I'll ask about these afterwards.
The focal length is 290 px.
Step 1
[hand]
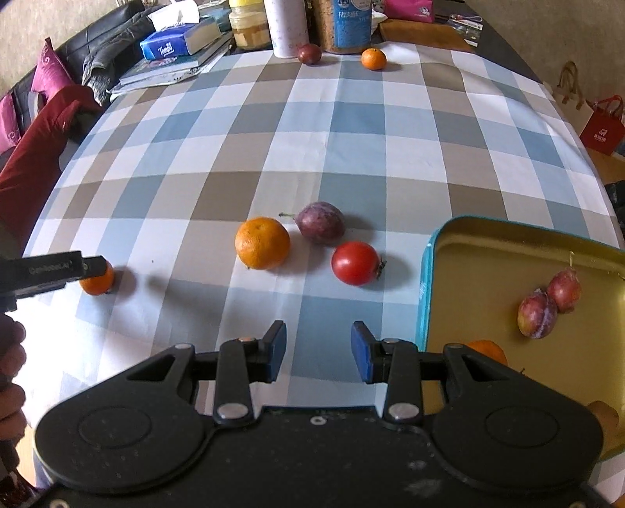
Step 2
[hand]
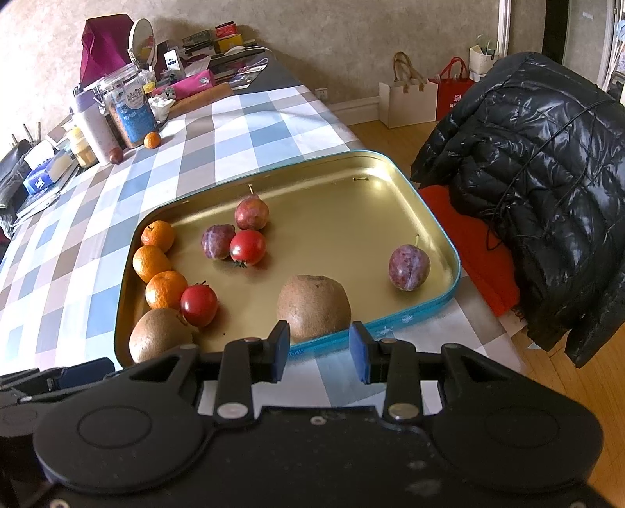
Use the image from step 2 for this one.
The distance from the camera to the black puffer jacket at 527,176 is 50.9 centimeters.
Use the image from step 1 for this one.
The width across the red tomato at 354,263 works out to 3.5 centimeters.
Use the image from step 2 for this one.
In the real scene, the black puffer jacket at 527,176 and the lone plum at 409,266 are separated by 51.5 centimeters, point to point.
